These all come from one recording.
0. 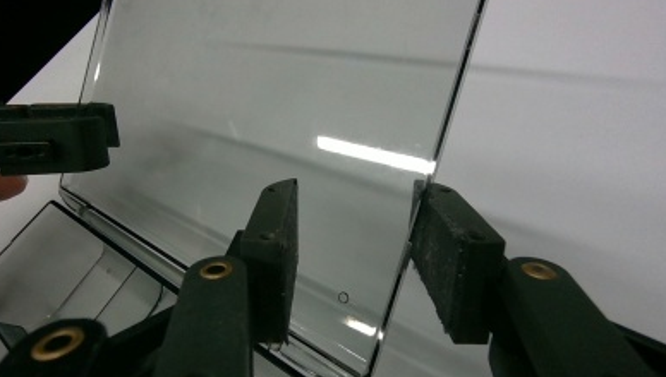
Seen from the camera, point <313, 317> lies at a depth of 153 millimetres.
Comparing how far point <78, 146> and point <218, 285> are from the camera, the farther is point <78, 146>.
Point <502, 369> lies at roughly 67 millimetres from the camera.
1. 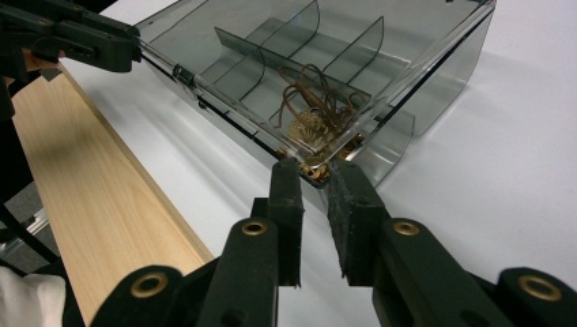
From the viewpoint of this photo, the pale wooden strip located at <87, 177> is 256 millimetres away.
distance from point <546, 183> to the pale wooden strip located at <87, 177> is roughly 315 millimetres
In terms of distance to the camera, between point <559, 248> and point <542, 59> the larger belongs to point <542, 59>.
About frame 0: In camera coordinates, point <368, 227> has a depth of 166 millimetres.
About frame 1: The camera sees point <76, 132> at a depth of 300 millimetres.
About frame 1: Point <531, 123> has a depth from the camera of 148 millimetres.
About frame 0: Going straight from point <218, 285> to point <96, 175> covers 244 millimetres.
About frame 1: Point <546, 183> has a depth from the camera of 131 millimetres.
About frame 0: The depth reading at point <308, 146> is 201 millimetres.
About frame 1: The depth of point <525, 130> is 147 millimetres.
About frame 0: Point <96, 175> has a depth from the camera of 257 millimetres.
